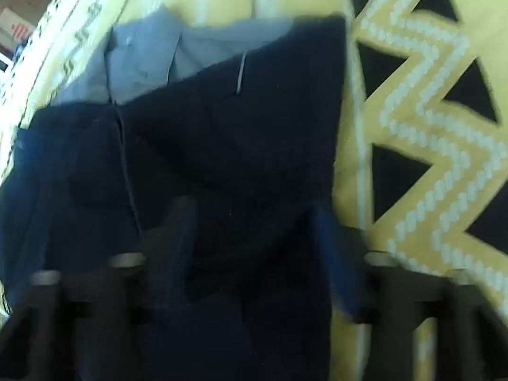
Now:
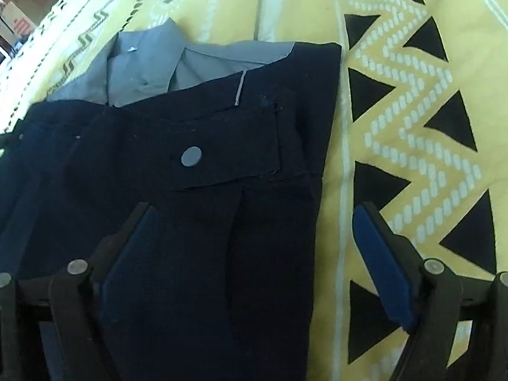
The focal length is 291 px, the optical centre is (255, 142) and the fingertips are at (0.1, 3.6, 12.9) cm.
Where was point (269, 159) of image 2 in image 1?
[279, 146]
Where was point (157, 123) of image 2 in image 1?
[160, 117]
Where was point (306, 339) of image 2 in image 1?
[327, 337]
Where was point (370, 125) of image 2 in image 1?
[384, 101]
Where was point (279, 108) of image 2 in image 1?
[284, 90]
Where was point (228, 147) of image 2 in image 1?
[234, 137]
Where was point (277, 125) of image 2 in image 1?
[283, 108]
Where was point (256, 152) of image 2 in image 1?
[263, 140]
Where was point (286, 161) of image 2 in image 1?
[296, 148]
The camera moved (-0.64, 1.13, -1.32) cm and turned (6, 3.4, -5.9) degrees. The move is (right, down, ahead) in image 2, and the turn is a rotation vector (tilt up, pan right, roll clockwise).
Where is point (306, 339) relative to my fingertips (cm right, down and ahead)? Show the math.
Same point in image 1: (327, 337)
Lens distortion: too large to triangulate
Depth by eye ≈ 11.7 cm
Right of the camera ≈ 2.5 cm
Down from the camera ≈ 9.6 cm
From the fingertips = (right, down, depth) - fingertips = (2.5, 9.6, 11.7) - (0.1, 3.6, 12.9) = (2.4, 6.0, -1.2) cm
Between the fingers? no
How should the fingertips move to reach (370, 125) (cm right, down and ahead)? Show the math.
Same point in image 1: (384, 101)
Lens distortion: large, but it mostly cancels out here
Corrected for the turn = (384, 101) rotated by (-6, -3.4, 5.9) degrees = (365, 144)
Disparity in y = 144 - 125 = 19 px
Pixels from centre = 144 - 142 = 2 px
Depth = (focal length * move down - pixels from centre * move ahead) / disparity = (291 * 1.13 - 2 * (-1.32)) / 19 = (328.83 - (-2.64)) / 19 = 331.47 / 19 = 17.4 cm
Right of the camera ≈ 7.3 cm
Down from the camera ≈ -1.1 cm
From the fingertips = (right, down, depth) - fingertips = (7.3, -1.1, 17.4) - (0.1, 3.6, 12.9) = (7.2, -4.7, 4.5) cm
Between the fingers? no
